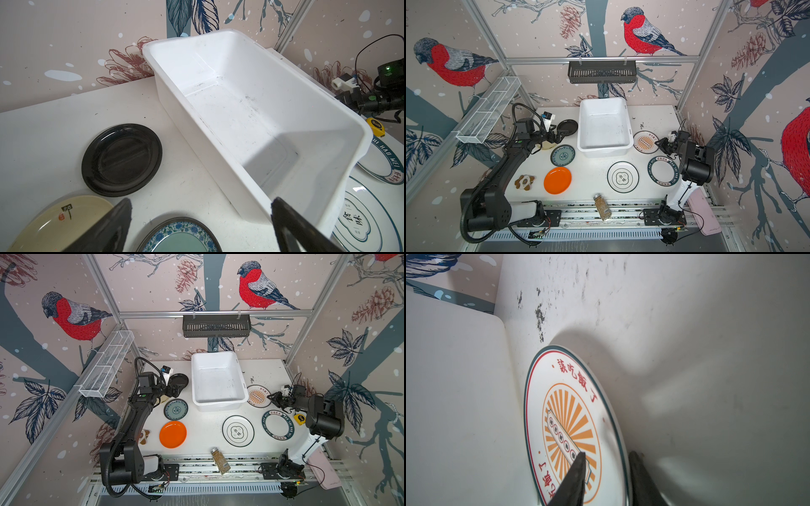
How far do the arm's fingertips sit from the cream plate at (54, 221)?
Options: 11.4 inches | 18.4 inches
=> 11.4 inches
